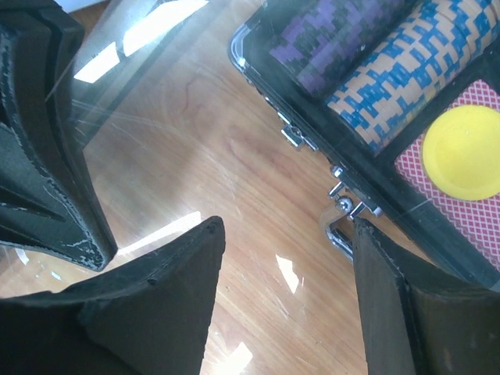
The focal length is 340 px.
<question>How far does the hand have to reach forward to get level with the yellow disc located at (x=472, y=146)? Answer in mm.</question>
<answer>44 millimeters</answer>
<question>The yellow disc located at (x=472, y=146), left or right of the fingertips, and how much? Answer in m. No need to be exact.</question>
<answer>Right 0.10 meters</answer>
